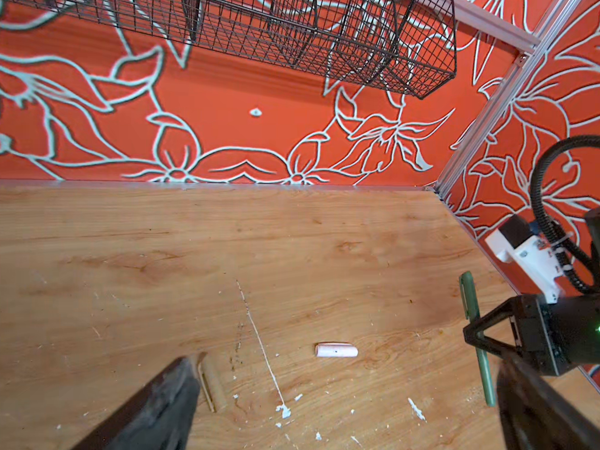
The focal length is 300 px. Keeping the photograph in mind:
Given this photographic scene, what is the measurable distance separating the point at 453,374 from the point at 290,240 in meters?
0.322

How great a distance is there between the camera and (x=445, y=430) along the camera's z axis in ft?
1.292

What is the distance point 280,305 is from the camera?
17.93 inches

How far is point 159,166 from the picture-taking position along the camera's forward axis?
1.833 feet

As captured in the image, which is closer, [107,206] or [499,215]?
[107,206]

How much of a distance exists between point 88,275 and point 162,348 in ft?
0.430

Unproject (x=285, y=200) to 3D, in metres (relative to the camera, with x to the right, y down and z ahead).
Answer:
(-0.025, -0.048, 0.612)

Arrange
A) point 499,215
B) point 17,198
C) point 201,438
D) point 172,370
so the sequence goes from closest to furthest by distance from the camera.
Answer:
1. point 172,370
2. point 201,438
3. point 17,198
4. point 499,215

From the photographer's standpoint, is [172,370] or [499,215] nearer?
[172,370]

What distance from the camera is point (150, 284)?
0.430 metres

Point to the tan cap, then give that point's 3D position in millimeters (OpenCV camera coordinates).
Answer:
(212,380), at (-92, 159, 369)

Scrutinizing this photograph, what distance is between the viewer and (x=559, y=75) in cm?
56.7

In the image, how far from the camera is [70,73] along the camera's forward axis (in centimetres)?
42.9

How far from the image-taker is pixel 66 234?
1.468ft

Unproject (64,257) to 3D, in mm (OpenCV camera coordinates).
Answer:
(-286, 35, 427)

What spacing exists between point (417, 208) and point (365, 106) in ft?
0.921

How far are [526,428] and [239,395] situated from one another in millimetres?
345

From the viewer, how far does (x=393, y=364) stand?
437 millimetres
